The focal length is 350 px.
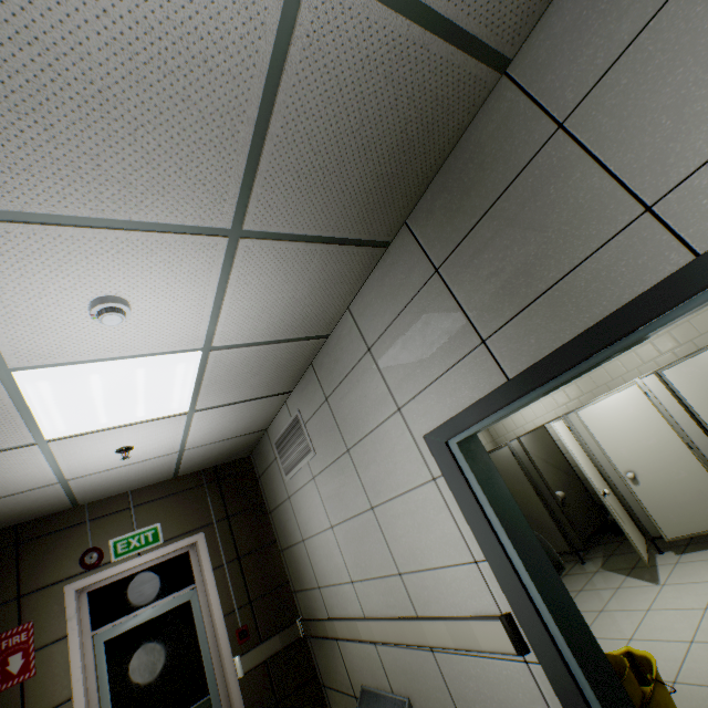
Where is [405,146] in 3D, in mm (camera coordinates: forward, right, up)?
(1659, 241, 972)

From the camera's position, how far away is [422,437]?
225 cm

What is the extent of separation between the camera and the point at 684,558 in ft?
13.5

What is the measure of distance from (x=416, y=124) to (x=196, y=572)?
4.98 metres

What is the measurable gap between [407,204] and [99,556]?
4624 millimetres

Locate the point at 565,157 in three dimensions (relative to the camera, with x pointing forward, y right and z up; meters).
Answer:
(1.41, 0.84, 0.78)

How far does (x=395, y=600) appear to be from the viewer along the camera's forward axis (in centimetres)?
270

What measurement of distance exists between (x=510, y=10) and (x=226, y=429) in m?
3.84

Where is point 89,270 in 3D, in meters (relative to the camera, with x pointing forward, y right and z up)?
(1.53, -1.15, 0.36)

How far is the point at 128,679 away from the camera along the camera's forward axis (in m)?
3.55

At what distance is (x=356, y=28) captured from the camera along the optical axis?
3.86 feet

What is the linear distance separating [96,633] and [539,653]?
4.24m

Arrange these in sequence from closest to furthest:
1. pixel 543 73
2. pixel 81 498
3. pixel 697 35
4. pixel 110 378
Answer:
pixel 697 35 → pixel 543 73 → pixel 110 378 → pixel 81 498

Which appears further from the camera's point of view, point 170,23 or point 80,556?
point 80,556

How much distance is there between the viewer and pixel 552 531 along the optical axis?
18.3 ft

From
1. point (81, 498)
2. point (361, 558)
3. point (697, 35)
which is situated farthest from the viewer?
point (81, 498)

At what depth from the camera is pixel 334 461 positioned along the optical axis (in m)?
3.19

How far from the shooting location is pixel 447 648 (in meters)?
2.24

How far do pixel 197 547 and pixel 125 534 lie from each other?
80 cm

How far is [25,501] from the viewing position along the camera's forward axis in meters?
3.30

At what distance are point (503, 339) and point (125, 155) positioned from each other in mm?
1705
